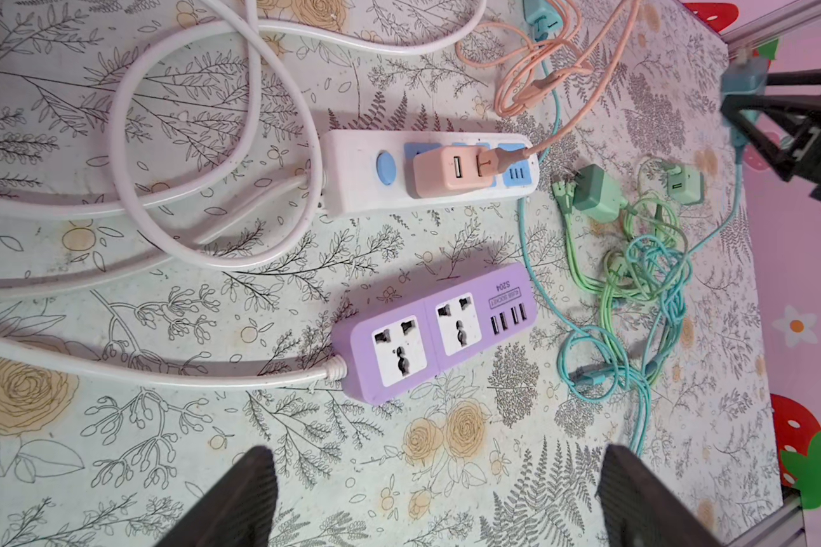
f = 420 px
Is the pixel column number of the green plug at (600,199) higher than that of the image's centre column? Yes
Which way would a fan aimed from the green plug at the purple power strip push the air, left or right as seen by the camera? Left
Which direction should the purple power strip be pushed, away from the camera or toward the camera, so it ends up the same distance from the lens as the green plug? Away from the camera
Using a camera frame where z increases straight out from the lens, is the z value of the green plug larger than that of the purple power strip? Yes
Sorting the green plug and the purple power strip by pixel row counted from the top, largest first, which ends up first in the list: the purple power strip or the green plug? The purple power strip
